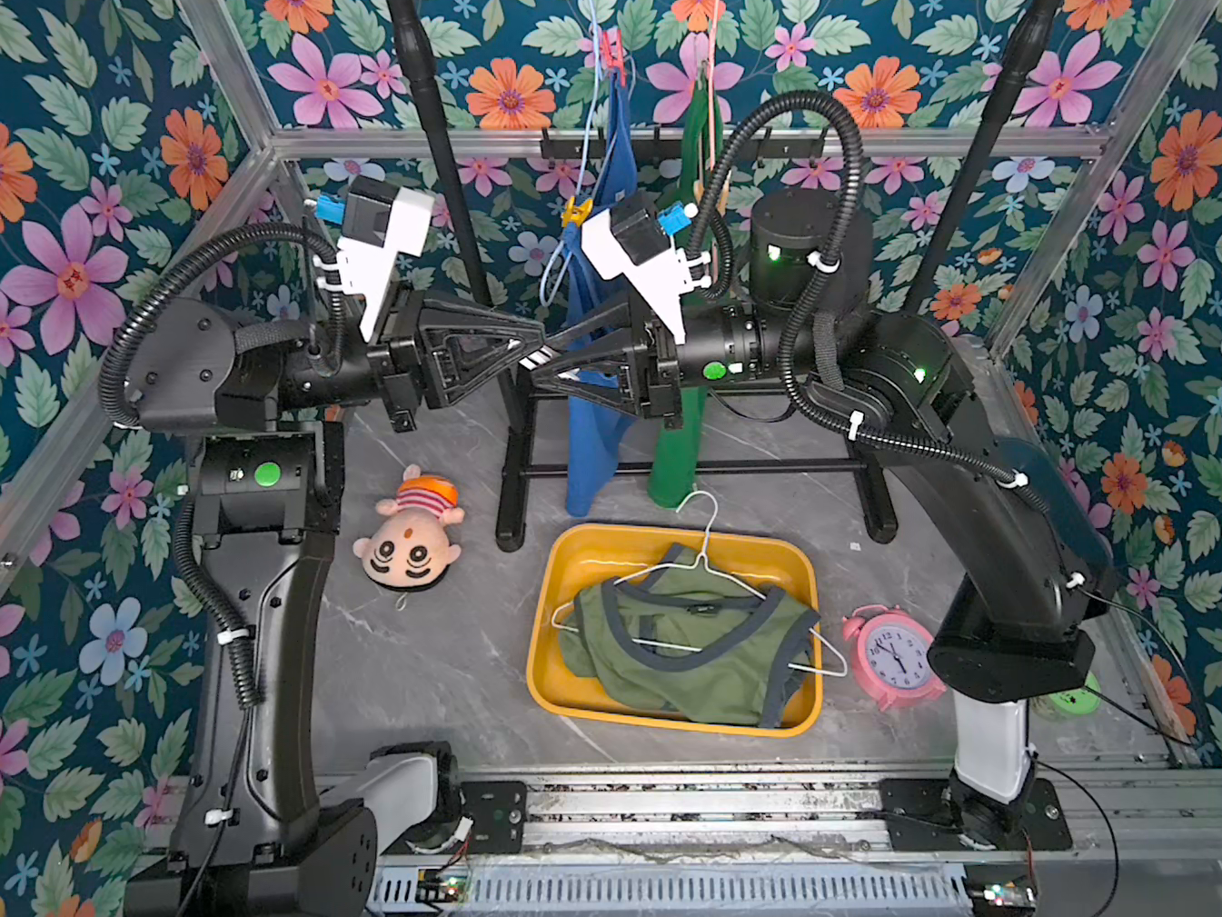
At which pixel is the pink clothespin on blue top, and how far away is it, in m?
(612, 41), 0.854 m
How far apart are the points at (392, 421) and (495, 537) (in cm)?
57.4
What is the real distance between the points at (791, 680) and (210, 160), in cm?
98.8
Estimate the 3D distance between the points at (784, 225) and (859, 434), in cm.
13.5
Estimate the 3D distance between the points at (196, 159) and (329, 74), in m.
0.200
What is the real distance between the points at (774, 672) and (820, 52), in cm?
78.0
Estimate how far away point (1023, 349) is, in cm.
120.7
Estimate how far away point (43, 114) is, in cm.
62.6
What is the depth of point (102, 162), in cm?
69.1
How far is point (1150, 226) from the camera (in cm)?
90.1
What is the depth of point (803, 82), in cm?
90.1
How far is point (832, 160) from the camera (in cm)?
99.7
